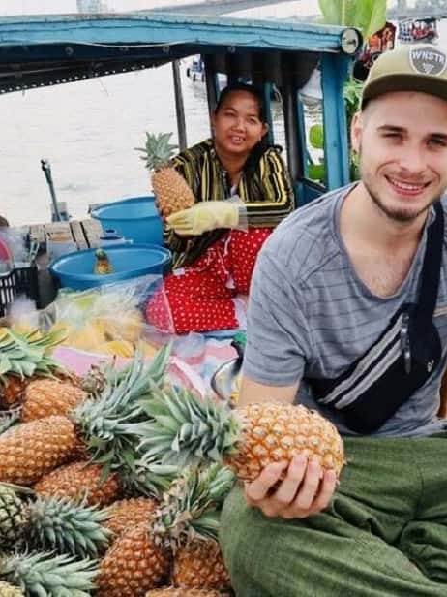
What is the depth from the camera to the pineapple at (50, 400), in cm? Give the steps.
Edges: (21, 404), (86, 393)
Physical size across the view ≈ 25.0 cm
Size in the image = sqrt((86 - 21)^2 + (404 - 393)^2) = 66 px
Focal length ≈ 790 px
Depth = focal length * physical size / size in the image = 790 * 25.0 / 66 = 299.2 cm
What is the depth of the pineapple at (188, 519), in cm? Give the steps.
Edges: (194, 465), (189, 589)
Physical size across the view ≈ 38.0 cm
Size in the image = sqrt((194 - 189)^2 + (589 - 465)^2) = 124 px
Depth = focal length * physical size / size in the image = 790 * 38.0 / 124 = 242.1 cm
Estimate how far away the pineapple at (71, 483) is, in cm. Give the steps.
Edges: (38, 481), (119, 494)
Physical size across the view ≈ 27.9 cm
Size in the image = sqrt((119 - 38)^2 + (494 - 481)^2) = 82 px
Depth = focal length * physical size / size in the image = 790 * 27.9 / 82 = 268.8 cm
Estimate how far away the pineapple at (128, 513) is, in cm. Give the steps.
Edges: (105, 525), (155, 500)
Physical size across the view ≈ 18.4 cm
Size in the image = sqrt((155 - 105)^2 + (525 - 500)^2) = 56 px
Depth = focal length * physical size / size in the image = 790 * 18.4 / 56 = 259.6 cm
